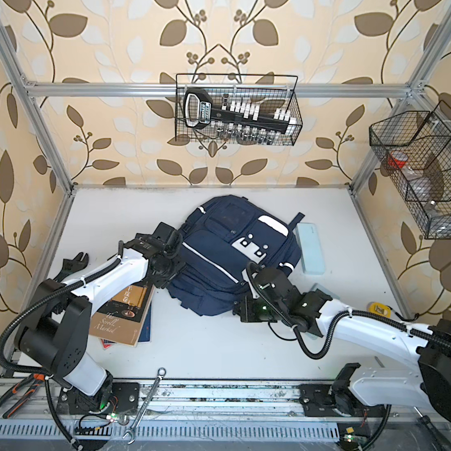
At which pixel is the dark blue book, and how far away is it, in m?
(146, 330), 0.851 m
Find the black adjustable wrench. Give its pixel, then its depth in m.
(79, 262), 0.999 m
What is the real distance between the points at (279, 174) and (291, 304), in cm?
69.0
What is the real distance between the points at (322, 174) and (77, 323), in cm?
109.4
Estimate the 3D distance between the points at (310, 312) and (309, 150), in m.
0.716
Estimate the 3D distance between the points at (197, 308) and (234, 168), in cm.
58.7
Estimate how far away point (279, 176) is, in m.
1.234
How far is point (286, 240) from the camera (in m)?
0.999
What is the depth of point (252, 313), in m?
0.744
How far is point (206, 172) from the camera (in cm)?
121.9
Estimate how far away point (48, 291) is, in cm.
46.7
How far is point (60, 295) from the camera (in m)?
0.452
